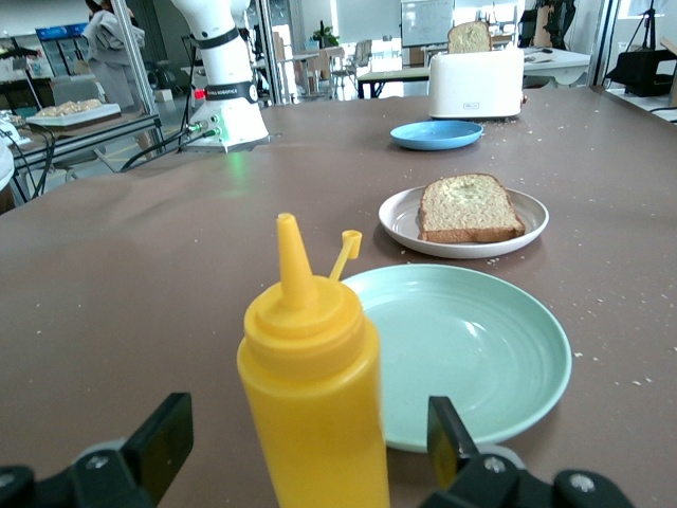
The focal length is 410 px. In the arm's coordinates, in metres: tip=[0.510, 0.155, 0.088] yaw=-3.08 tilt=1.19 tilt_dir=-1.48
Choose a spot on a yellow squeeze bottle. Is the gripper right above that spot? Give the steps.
Yellow squeeze bottle: at (309, 364)
Spot straight below the gripper: (314, 404)
Offset right in the image ≈ 0.005 m
Offset up in the image ≈ -0.027 m, ignoring height (the point only appears above the landing spot because of the viewpoint)
Image right, in the arm's axes = (cos(yaw), sin(yaw)) = (cos(-3.08), sin(-3.08)) = (-0.998, -0.062)
Image up, in the arm's axes = (-sin(yaw), cos(yaw)) = (0.062, -0.998)
Move = offset right × image right + offset up × image up = 0.005 × (-0.998, -0.062) + (-0.027) × (0.062, -0.998) = (-0.007, 0.027) m
New position = tip + move = (0.510, 0.155) + (-0.007, 0.027) = (0.503, 0.182) m
Distance to move = √((-0.007)² + 0.027²) = 0.028 m
Lined up (within 0.02 m)? 0.028 ≥ 0.02, so no
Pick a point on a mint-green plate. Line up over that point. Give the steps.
Mint-green plate: at (467, 338)
Spot straight below the gripper: (314, 404)
Offset right in the image ≈ 0.104 m
Offset up in the image ≈ 0.139 m
Image right, in the arm's axes = (cos(yaw), sin(yaw)) = (cos(-3.08), sin(-3.08)) = (-0.998, -0.062)
Image up, in the arm's axes = (-sin(yaw), cos(yaw)) = (0.062, -0.998)
Move = offset right × image right + offset up × image up = 0.104 × (-0.998, -0.062) + 0.139 × (0.062, -0.998) = (-0.095, -0.145) m
New position = tip + move = (0.510, 0.155) + (-0.095, -0.145) = (0.415, 0.010) m
Distance to move = √((-0.095)² + (-0.145)²) = 0.173 m
Already lined up (within 0.02 m)? 0.173 ≥ 0.02, so no
